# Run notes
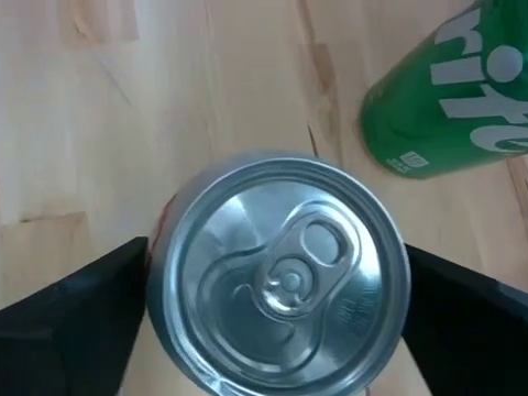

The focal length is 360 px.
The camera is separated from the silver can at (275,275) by 8.0 cm.
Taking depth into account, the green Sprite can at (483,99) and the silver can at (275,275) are 10.2 cm apart.
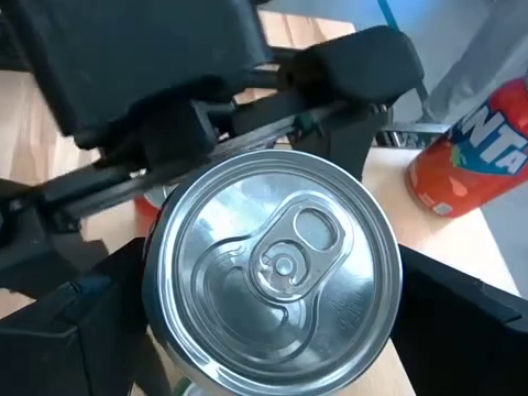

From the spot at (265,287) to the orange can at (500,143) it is 24.4 cm.
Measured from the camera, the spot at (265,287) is 7.6 cm away.
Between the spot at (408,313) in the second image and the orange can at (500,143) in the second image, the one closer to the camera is the spot at (408,313) in the second image.
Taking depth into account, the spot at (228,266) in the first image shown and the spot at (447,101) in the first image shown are 11.4 cm apart.
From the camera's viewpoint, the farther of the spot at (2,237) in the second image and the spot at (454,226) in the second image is the spot at (454,226) in the second image.
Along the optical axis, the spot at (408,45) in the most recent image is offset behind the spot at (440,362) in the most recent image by 5.5 cm.
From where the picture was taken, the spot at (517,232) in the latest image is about 176.2 cm away.
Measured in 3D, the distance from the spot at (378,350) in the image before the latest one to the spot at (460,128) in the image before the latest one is 10.1 cm.
